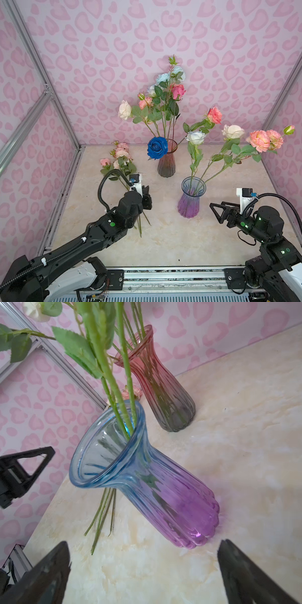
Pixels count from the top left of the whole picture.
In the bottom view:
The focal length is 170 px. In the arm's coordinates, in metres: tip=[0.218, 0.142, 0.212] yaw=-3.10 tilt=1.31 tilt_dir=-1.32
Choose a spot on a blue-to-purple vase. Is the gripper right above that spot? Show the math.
Blue-to-purple vase: pixel (146, 485)
Where the gripper would land: (240, 593)
Offset right in the image ≈ -0.027 m
Offset up in the image ≈ 0.075 m
Image right, in the arm's axes = (cos(yaw), sin(yaw)) = (cos(-3.10), sin(-3.10)) = (-0.999, -0.042)
Image up, in the arm's axes = (-sin(yaw), cos(yaw)) = (0.042, -0.999)
Move = offset right × image right + offset up × image up = -0.027 × (-0.999, -0.042) + 0.075 × (0.042, -0.999) = (0.030, -0.074) m
Goal = tip + move = (0.218, 0.142) + (0.030, -0.074) = (0.248, 0.068) m
Distance to move = √(0.030² + (-0.074)²) = 0.080 m
Lined up (within 0.02 m)? 0.080 ≥ 0.02, so no
